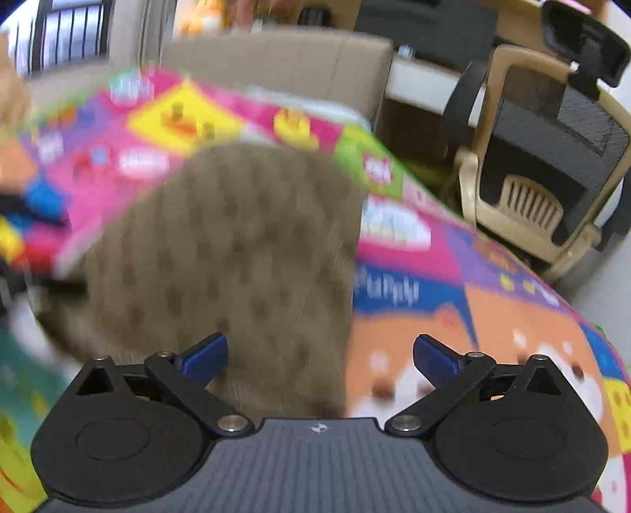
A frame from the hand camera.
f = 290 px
Query: Need depth of the point at <181, 105> from the camera. I need it in mm.
Result: Approximately 503 mm.
Query: Answer this for the image: the point at <394, 73> closer to the camera than the point at <315, 294>?
Result: No.
Query: depth of the point at <396, 137>
I need it in mm.
Result: Approximately 1297 mm.
Query: Is the point at <158, 286> farther from the camera than the point at <95, 120>, or is it the other way around?
Result: The point at <95, 120>.
Query: What's the range from the camera to the point at <264, 414> (mm)?
Result: Approximately 134 mm.
